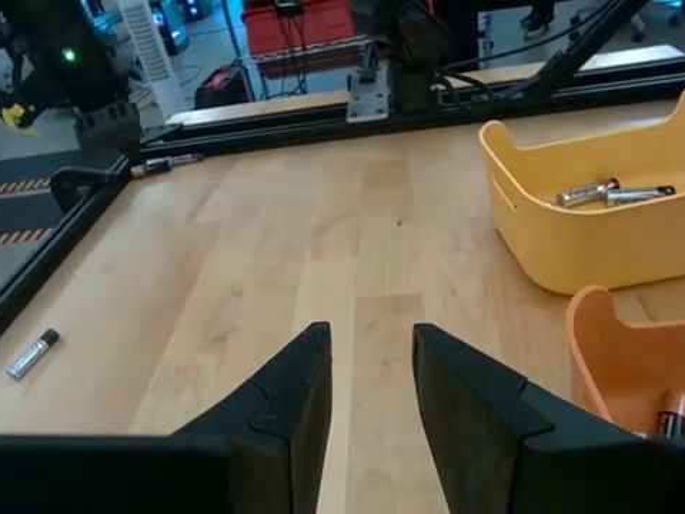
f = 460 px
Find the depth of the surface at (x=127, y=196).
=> around 549mm
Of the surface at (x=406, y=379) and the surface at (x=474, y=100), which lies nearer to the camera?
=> the surface at (x=406, y=379)
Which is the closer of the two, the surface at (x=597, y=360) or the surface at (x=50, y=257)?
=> the surface at (x=597, y=360)
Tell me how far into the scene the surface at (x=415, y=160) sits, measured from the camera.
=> around 499mm
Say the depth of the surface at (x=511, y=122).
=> around 535mm
